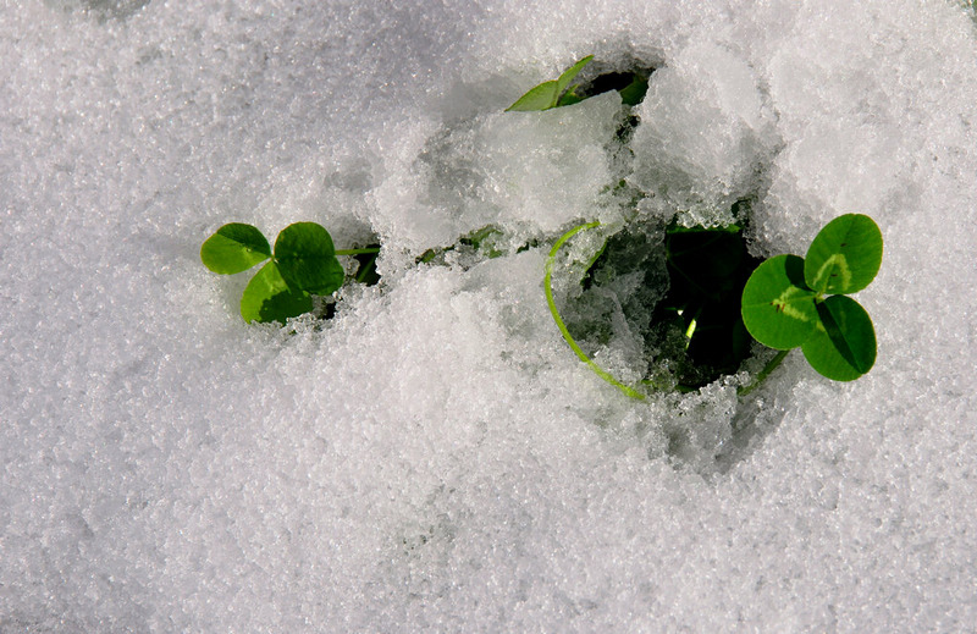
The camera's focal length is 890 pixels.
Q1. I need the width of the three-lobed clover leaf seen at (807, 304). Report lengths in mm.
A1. ~25 millimetres

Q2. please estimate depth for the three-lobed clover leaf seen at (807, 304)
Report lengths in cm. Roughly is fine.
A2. ~15 centimetres

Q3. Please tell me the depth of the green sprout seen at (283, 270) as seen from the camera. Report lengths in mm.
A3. ~157 millimetres

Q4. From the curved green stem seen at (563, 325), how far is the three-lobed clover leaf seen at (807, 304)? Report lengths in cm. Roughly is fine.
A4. ~4 centimetres

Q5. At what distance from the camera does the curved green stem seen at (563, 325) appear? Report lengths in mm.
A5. ~153 millimetres

